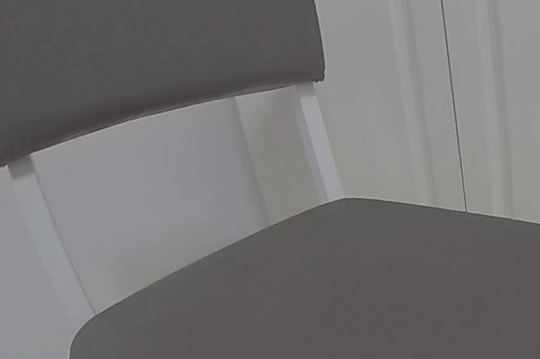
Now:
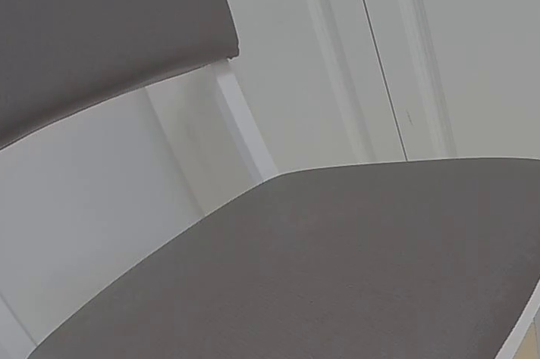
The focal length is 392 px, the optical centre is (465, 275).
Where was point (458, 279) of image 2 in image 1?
[482, 343]
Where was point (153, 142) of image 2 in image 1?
[232, 138]
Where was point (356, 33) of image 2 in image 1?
[435, 75]
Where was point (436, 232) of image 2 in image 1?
[473, 293]
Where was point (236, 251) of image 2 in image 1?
[294, 269]
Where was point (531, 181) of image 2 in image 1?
out of view
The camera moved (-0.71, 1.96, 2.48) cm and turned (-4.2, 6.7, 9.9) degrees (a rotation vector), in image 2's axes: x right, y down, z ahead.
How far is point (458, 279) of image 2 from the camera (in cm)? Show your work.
Match in image 1: (482, 343)
Lens distortion: small
With the camera's turn undone = (482, 343) rotated by (4.2, -6.7, -9.9) degrees = (445, 314)
Parallax in y = 314 − 279 = 35 px
Pixels from centre = 314 − 275 = 39 px
Depth = (focal length × move down − pixels from centre × move ahead) ÷ parallax = (392 × 1.96 − 39 × 2.48) ÷ 35 = (768.32 − 96.72) ÷ 35 = 671.6 ÷ 35 = 19.2 cm
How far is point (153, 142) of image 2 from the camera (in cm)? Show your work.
Match in image 1: (232, 138)
Lens distortion: too large to triangulate
Depth ≈ 67.8 cm
